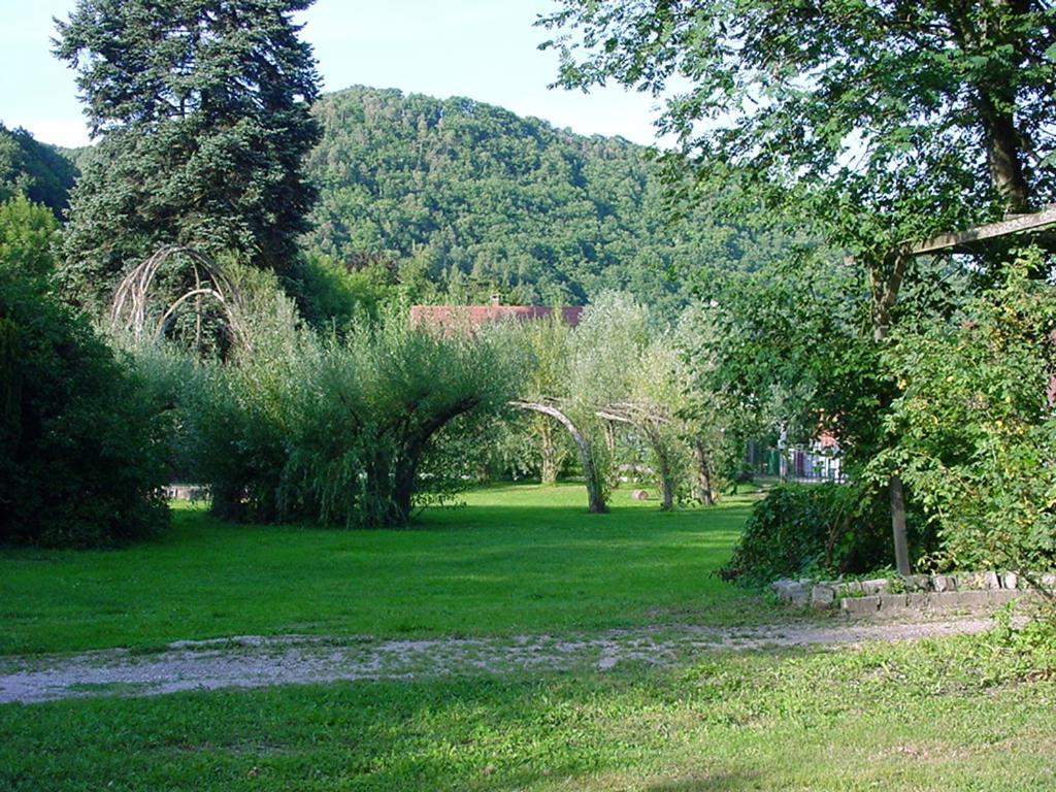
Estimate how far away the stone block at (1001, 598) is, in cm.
1245.3
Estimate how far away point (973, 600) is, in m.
12.352
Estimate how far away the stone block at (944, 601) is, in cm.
1232.8
